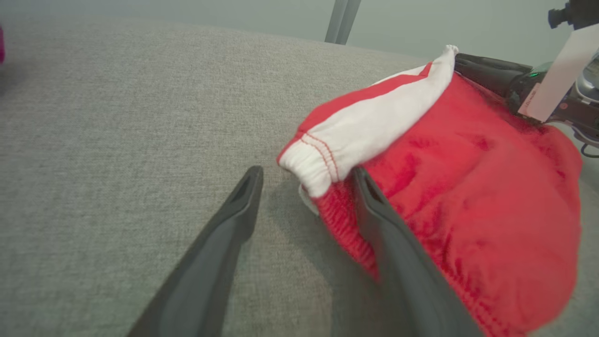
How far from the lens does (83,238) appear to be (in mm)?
91

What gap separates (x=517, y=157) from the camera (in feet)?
0.528

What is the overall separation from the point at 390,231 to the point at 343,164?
34mm

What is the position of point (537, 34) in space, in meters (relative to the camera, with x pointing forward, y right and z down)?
(0.669, 0.745, -0.392)

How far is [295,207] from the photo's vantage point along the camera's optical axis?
0.120 metres

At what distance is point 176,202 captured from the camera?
109 millimetres

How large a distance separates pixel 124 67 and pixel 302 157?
0.549 ft

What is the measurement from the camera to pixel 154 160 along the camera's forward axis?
120 millimetres

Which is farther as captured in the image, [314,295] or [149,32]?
[149,32]

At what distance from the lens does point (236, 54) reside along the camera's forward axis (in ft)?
0.700

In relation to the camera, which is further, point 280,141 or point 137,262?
point 280,141

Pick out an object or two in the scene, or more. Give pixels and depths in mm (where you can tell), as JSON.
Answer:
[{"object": "cloth", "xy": [468, 201]}, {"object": "gathered white cuff", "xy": [322, 158], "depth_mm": 92}]

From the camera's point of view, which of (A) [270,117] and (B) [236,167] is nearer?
(B) [236,167]

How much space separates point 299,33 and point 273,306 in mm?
599

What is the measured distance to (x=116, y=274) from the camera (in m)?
0.086

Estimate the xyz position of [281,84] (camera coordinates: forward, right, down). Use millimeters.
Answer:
(190, -14, -63)

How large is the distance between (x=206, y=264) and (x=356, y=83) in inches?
8.06

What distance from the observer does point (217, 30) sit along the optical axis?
0.811ft
